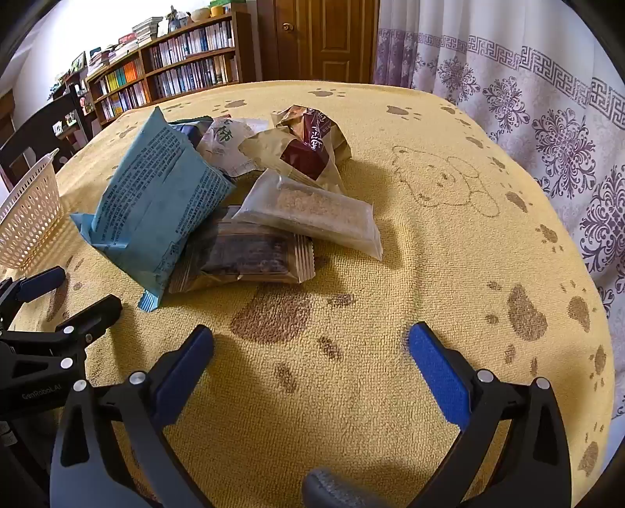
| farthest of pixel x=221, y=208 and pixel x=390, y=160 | pixel x=390, y=160 |
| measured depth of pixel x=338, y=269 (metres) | 0.135 |
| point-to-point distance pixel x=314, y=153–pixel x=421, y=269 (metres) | 0.094 |
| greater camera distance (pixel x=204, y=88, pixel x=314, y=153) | pixel x=204, y=88 |
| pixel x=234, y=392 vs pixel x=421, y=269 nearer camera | pixel x=234, y=392 |
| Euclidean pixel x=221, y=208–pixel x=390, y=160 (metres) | 0.157 |
